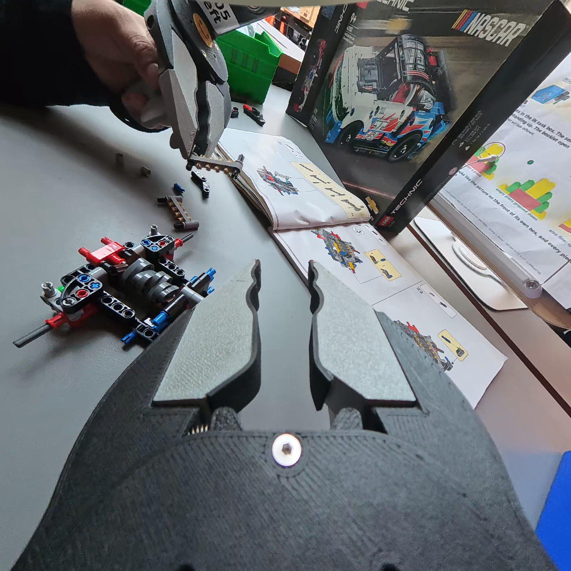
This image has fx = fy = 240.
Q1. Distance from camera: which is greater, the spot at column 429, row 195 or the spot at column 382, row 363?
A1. The spot at column 429, row 195.

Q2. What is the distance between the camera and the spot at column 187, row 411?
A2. 2.4 inches.

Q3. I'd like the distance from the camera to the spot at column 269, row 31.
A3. 36.7 inches.

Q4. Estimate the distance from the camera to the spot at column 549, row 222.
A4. 12.3 inches.

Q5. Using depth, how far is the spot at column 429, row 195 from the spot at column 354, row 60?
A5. 12.3 inches.

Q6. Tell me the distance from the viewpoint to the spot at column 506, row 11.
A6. 9.5 inches.

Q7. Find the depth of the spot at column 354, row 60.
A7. 17.7 inches.

